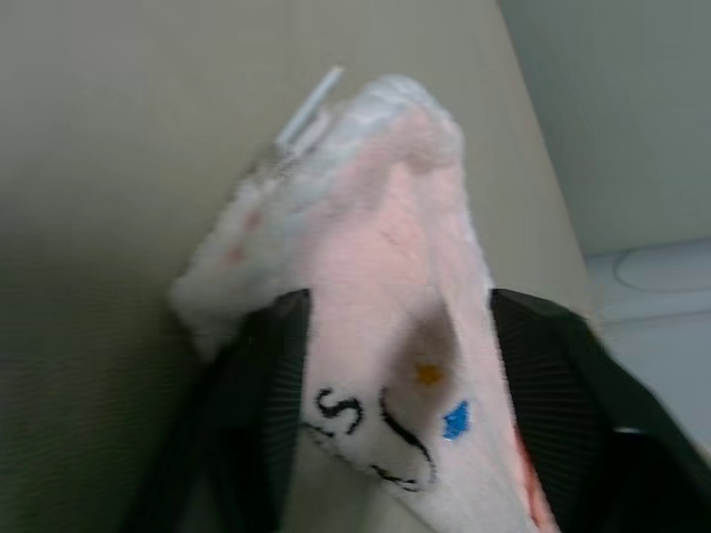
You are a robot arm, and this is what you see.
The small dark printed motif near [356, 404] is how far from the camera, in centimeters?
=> Roughly 10.2 cm.
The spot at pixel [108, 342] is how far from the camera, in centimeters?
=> Roughly 7.6 cm.
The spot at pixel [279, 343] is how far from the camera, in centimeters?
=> Roughly 7.1 cm.
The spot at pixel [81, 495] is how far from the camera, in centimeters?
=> Roughly 7.0 cm.
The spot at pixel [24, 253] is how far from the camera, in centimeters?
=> Roughly 7.0 cm.
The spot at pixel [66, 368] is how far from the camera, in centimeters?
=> Roughly 7.1 cm.
